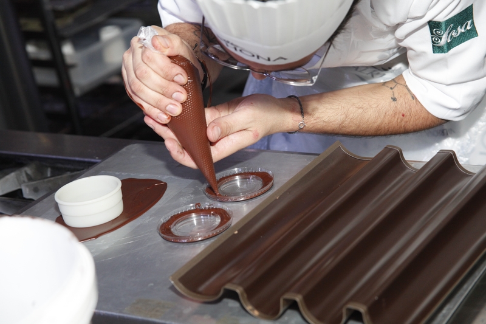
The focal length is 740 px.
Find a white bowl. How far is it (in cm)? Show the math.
Location: (90, 200)
Edge pixels: (59, 208), (121, 194)
Size in pixels = √((121 - 59)² + (208 - 194)²) = 64 px
Real size ≈ 9.3 cm
Depth = focal length × real size / size in pixels = 740 × 9.3 / 64 = 107.5 cm
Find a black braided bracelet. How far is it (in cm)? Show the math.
Location: (301, 113)
Edge pixels: (296, 95), (299, 130)
Size in pixels = √((299 - 296)² + (130 - 95)²) = 35 px
Real size ≈ 5.8 cm
Depth = focal length × real size / size in pixels = 740 × 5.8 / 35 = 122.6 cm
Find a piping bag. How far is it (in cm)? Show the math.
Location: (189, 115)
Edge pixels: (149, 27), (216, 193)
Size in pixels = √((216 - 149)² + (193 - 27)²) = 179 px
Real size ≈ 26.6 cm
Depth = focal length × real size / size in pixels = 740 × 26.6 / 179 = 110.0 cm
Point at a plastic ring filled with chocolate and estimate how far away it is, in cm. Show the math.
Location: (195, 222)
Edge pixels: (158, 230), (231, 215)
Size in pixels = √((231 - 158)² + (230 - 215)²) = 75 px
Real size ≈ 10.6 cm
Depth = focal length × real size / size in pixels = 740 × 10.6 / 75 = 104.6 cm
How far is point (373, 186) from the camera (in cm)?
102.9
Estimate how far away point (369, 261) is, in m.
0.901
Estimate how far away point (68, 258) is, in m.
0.712
